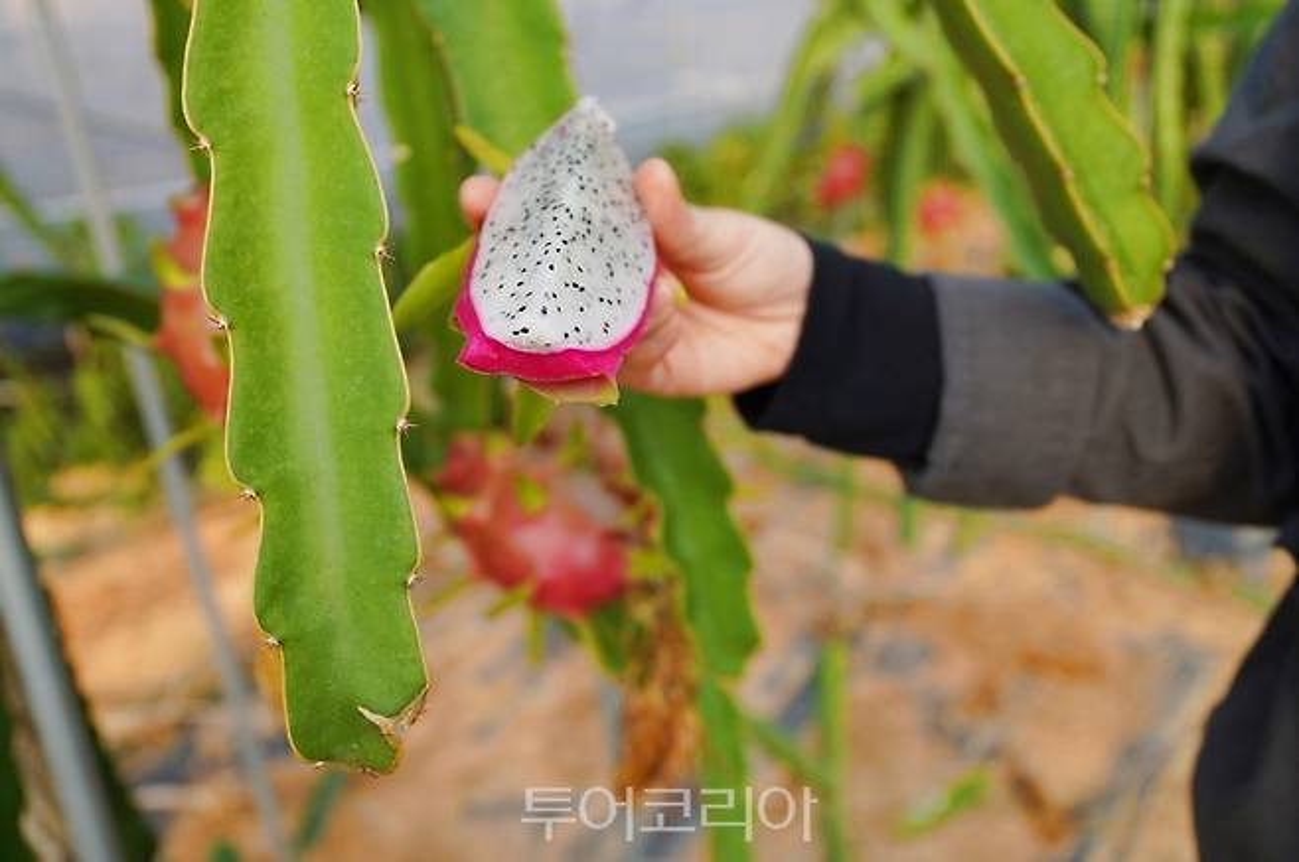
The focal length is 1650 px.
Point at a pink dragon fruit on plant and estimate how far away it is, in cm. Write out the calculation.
Pixel: (561, 261)
Endpoints: (532, 381), (597, 105)
Size in the image = √((597 - 532)² + (381 - 105)²) = 284 px
Actual size ≈ 9.9 cm
Distance from the camera = focal length × actual size / size in the image = 1650 × 9.9 / 284 = 57.5 cm
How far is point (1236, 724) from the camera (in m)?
0.755
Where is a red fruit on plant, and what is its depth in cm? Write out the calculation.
Pixel: (190, 308)
Endpoints: (176, 198), (204, 411)
Size in the image = √((204 - 176)² + (411 - 198)²) = 215 px
Actual size ≈ 10.6 cm
Distance from the camera = focal length × actual size / size in the image = 1650 × 10.6 / 215 = 81.3 cm
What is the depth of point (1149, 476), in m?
0.808
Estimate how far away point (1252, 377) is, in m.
0.798
